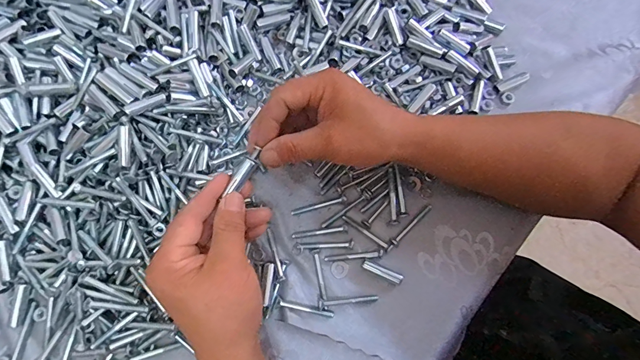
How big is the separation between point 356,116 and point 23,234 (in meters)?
0.339

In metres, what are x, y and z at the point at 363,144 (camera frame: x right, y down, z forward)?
(0.035, -0.028, 0.286)

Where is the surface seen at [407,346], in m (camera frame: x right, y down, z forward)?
(0.080, 0.152, 0.328)

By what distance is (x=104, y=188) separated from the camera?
1.133ft

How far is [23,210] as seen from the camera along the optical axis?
13.70 inches

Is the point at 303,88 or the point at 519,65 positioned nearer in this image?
the point at 303,88

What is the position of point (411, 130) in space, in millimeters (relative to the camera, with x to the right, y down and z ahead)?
(75, -40, 294)

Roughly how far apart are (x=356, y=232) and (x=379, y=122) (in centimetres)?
12.3

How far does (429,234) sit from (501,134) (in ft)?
0.375

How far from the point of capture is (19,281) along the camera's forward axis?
341mm

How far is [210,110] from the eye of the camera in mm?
372

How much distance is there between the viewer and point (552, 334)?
0.463 metres

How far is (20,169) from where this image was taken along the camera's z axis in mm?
361

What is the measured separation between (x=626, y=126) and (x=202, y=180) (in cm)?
39.0

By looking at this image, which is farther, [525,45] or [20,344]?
[525,45]

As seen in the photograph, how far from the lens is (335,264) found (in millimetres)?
347

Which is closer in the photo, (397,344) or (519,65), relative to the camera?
(397,344)

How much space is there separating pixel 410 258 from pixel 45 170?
1.208ft

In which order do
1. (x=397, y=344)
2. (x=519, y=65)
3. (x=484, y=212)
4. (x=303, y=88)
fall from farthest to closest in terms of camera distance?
(x=519, y=65) > (x=484, y=212) > (x=397, y=344) > (x=303, y=88)

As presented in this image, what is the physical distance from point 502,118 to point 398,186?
0.366 feet

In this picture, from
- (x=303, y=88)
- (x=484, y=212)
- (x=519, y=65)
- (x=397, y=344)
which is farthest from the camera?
(x=519, y=65)

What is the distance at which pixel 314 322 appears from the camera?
1.087 feet

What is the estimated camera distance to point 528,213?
0.352 metres
